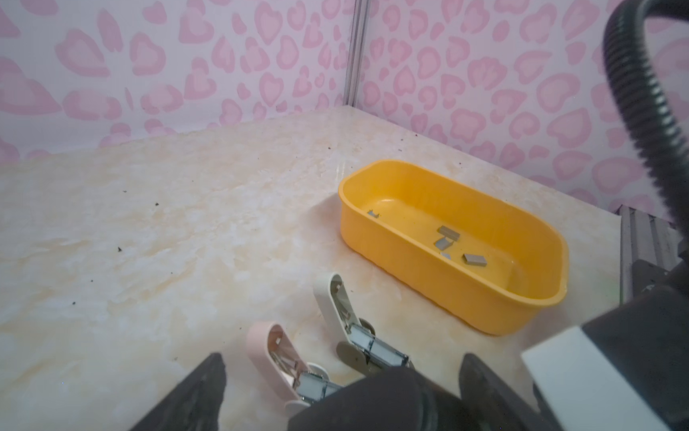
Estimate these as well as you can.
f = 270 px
Operator: How far does the spot at pixel (316, 207) lie from the point of view of this shot?
Robot: 39.9 cm
Operator: Camera distance of the spot at pixel (330, 278)?
Robot: 20.2 cm
Operator: Is the spot at pixel (614, 398) or is the spot at pixel (554, 132) the farther one from the camera?
Robot: the spot at pixel (554, 132)
Operator: Who is nearer to the camera, the spot at pixel (130, 74) or the spot at pixel (477, 116)?
Robot: the spot at pixel (130, 74)
